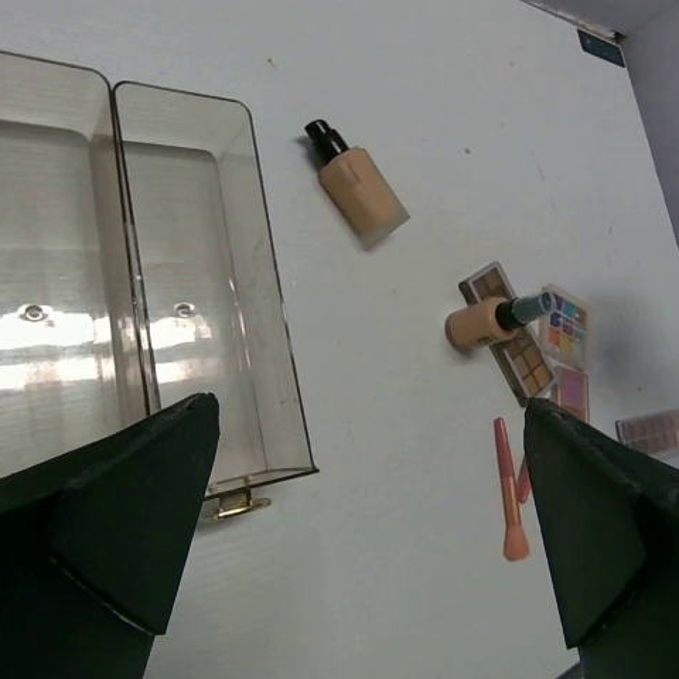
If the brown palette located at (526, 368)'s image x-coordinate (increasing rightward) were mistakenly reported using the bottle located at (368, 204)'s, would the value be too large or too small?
too small
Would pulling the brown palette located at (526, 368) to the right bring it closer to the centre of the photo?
no
